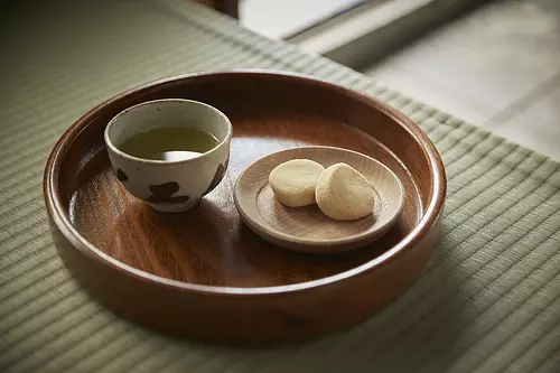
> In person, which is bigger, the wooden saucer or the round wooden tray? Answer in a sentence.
Setting the wooden saucer against the round wooden tray, the bigger one is the round wooden tray.
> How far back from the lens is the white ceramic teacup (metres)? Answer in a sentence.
The image puts the white ceramic teacup at a depth of 0.709 metres.
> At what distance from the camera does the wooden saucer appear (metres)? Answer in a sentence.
Looking through the camera, the wooden saucer is about 0.737 metres away.
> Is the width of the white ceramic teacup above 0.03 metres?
yes
